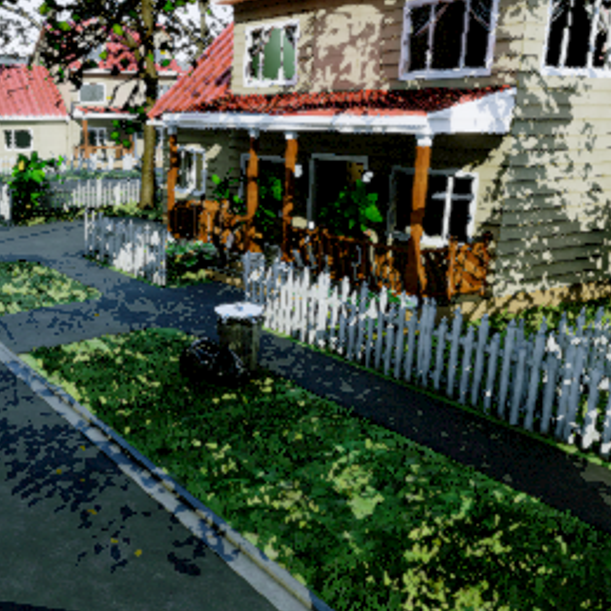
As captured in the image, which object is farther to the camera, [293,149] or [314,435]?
[293,149]

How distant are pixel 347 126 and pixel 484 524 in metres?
7.98

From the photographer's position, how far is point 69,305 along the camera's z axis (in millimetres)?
13894

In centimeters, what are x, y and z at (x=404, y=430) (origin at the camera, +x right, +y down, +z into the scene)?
(105, 145, 923)

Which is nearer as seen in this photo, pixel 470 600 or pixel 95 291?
pixel 470 600

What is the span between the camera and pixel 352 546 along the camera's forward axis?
684cm

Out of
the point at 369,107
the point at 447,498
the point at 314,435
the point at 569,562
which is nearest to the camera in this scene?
the point at 569,562

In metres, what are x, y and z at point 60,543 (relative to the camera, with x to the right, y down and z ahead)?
(-2.16, 2.10, 6.34)

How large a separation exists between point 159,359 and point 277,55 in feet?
37.1

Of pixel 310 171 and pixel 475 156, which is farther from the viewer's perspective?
pixel 310 171

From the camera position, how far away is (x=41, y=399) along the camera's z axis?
954 cm

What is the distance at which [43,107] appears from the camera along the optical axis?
47.5 metres

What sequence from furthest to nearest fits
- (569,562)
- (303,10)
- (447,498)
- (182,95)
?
(182,95)
(303,10)
(447,498)
(569,562)

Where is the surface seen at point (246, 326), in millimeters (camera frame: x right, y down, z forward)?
(-863, 286, 10321)

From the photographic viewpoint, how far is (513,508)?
759cm

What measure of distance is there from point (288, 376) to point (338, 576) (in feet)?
15.0

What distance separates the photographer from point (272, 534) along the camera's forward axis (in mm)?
6724

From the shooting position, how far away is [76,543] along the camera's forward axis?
6373 millimetres

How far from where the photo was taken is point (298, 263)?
16425 millimetres

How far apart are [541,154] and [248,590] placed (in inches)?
406

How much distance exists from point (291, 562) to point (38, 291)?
10345 millimetres

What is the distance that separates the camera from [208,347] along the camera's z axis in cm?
1059

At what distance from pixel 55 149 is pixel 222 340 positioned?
42834 mm
